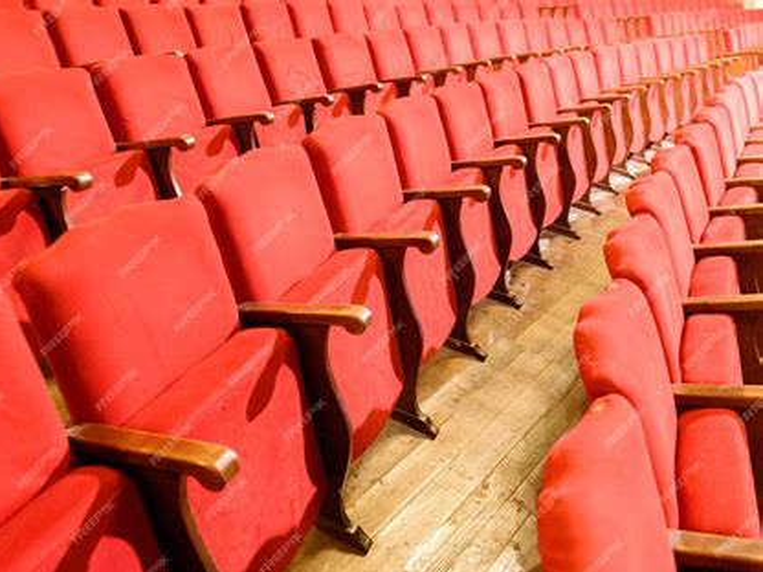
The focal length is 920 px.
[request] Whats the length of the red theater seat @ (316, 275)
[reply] 0.88m
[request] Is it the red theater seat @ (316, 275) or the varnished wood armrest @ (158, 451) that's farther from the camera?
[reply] the red theater seat
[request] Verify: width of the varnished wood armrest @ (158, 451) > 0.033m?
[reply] yes
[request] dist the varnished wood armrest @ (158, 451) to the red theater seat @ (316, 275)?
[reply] 0.70m
